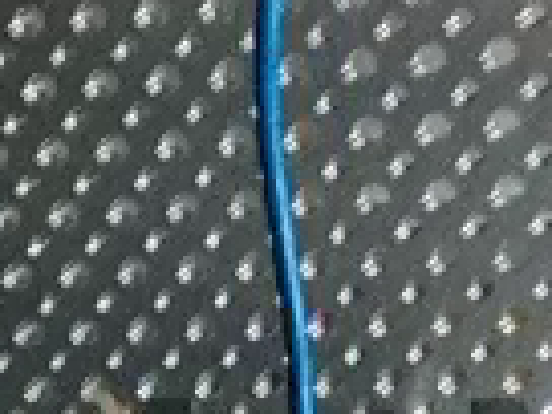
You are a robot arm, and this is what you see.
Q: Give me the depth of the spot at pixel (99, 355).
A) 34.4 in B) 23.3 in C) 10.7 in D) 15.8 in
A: D)
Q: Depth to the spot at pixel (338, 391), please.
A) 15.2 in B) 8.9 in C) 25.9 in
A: A)
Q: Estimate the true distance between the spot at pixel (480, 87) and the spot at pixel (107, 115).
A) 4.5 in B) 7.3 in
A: A)
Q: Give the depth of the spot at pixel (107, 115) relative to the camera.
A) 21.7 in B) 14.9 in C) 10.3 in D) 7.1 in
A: B)
